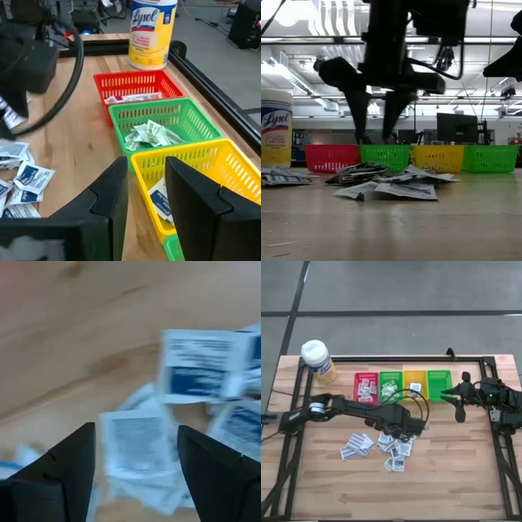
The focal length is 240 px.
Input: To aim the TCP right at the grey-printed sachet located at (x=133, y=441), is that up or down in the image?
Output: down
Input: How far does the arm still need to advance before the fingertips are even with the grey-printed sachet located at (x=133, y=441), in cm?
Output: about 3.9 cm
